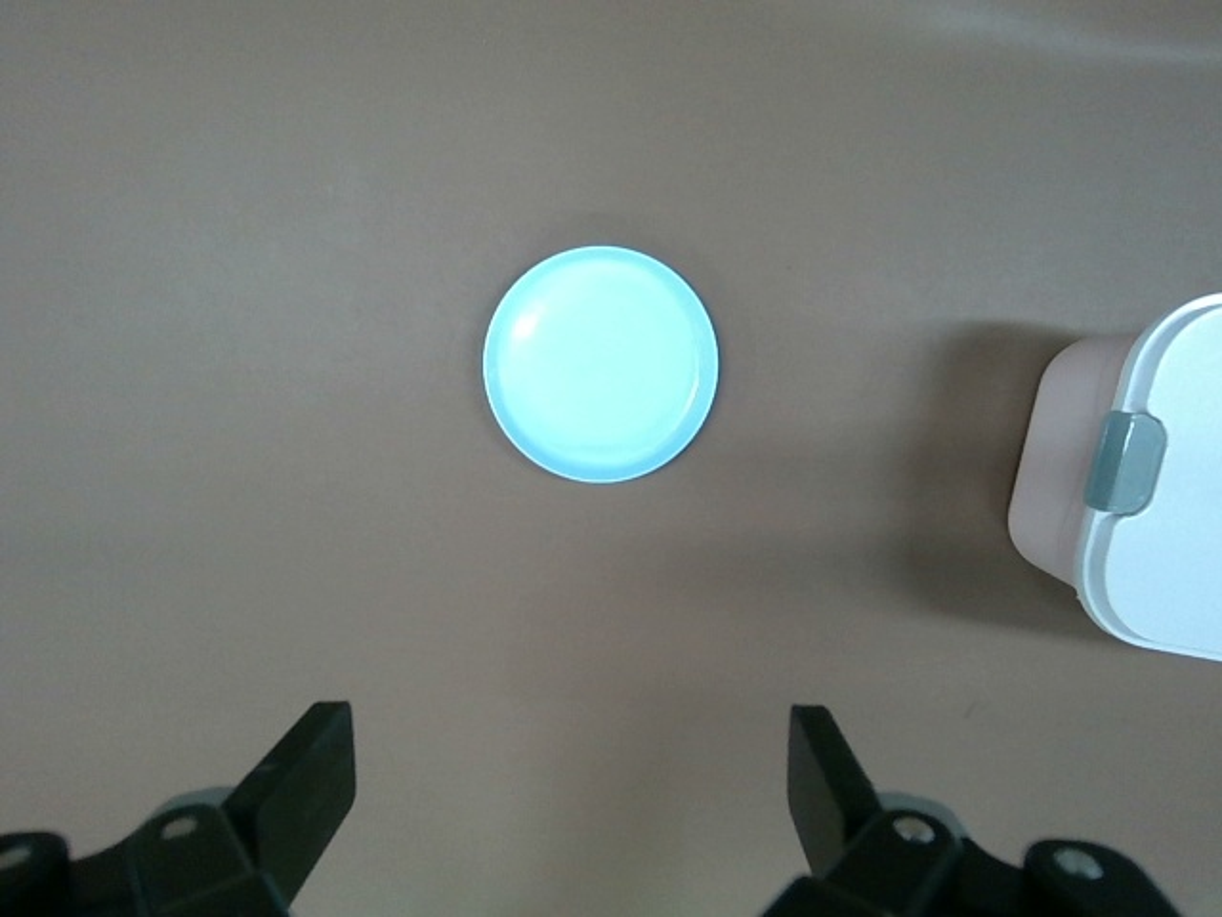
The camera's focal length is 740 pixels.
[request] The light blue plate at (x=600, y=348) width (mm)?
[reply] Something like 186 millimetres.
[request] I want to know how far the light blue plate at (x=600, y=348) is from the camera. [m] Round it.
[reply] About 0.60 metres from the camera.
